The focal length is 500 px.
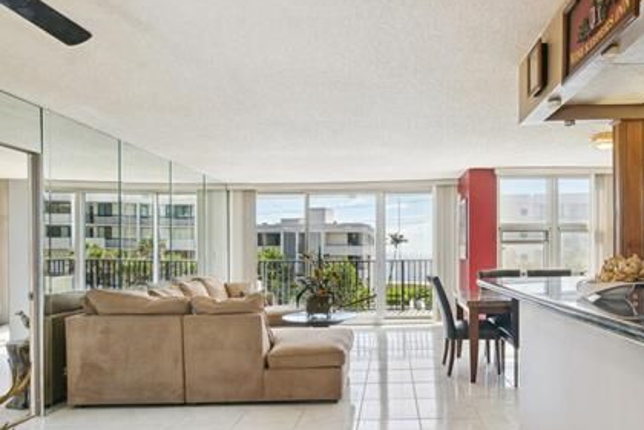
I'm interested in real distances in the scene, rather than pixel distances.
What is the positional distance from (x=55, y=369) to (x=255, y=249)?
4.49 metres

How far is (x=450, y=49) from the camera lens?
2839 millimetres

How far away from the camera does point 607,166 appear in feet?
21.7

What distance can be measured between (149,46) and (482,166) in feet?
16.1

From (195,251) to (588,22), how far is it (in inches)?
247

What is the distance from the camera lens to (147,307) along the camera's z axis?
13.5 feet

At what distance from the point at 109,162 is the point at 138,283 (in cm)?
132

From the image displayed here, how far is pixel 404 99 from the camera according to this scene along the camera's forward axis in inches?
150

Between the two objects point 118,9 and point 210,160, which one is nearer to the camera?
point 118,9

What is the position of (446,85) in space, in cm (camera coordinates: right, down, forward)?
(88, -89, 344)

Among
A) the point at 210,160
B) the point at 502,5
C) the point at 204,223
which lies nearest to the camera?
the point at 502,5

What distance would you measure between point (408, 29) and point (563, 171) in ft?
17.6

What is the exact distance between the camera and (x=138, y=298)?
4176 mm

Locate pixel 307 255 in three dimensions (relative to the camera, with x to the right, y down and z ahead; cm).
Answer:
(-18, 66, 785)

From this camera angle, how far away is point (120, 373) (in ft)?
13.5

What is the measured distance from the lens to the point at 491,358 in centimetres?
533

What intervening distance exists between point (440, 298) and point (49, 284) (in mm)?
3401

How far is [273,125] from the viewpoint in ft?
15.4

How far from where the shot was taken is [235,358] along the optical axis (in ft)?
13.0

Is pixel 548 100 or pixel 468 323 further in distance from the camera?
pixel 468 323

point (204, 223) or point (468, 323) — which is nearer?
point (468, 323)

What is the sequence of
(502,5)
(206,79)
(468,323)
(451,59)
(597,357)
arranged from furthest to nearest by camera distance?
(468,323) > (206,79) > (451,59) > (502,5) > (597,357)

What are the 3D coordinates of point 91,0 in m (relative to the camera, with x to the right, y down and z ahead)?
(-1.03, -0.97, 2.56)
